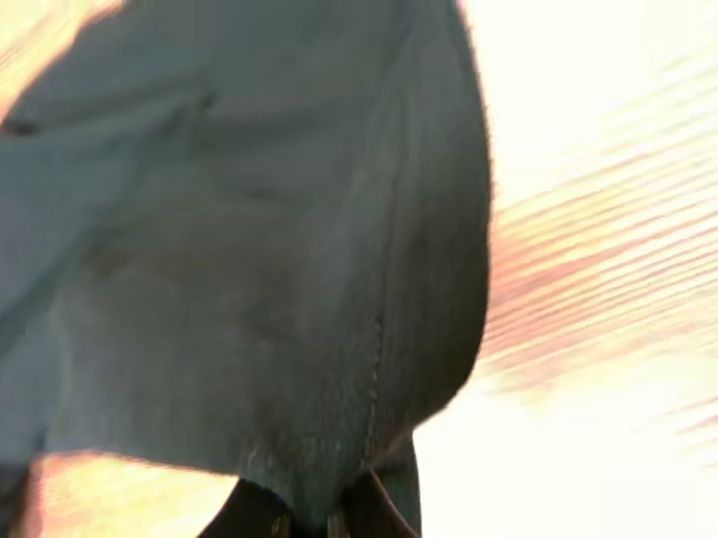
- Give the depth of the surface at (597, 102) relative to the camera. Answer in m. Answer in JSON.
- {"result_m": 0.256}
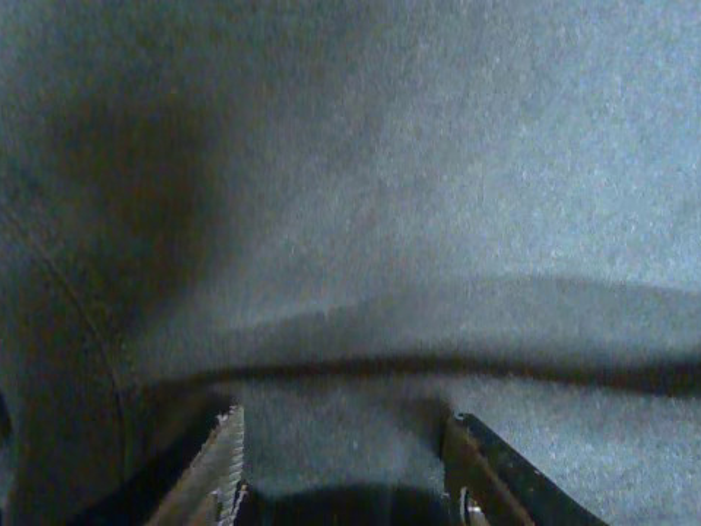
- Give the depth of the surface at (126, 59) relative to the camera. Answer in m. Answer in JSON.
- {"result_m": 0.078}
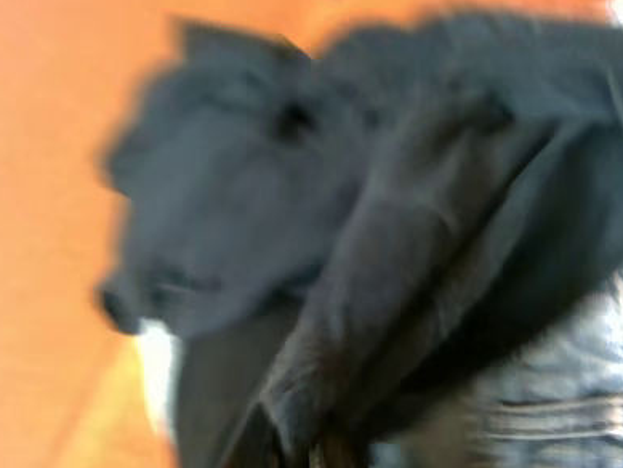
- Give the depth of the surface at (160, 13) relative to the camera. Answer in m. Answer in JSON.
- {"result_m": 0.357}
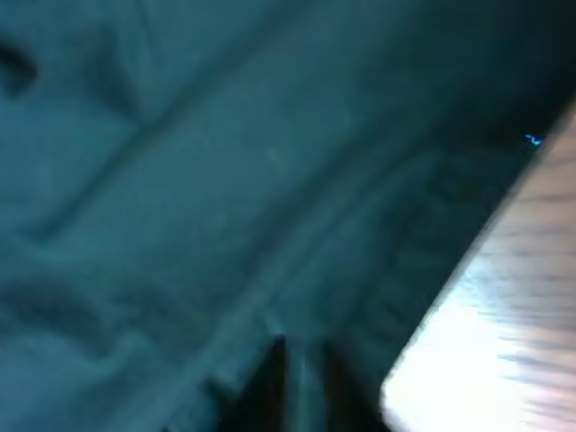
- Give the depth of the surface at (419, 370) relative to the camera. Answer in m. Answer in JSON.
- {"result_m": 0.157}
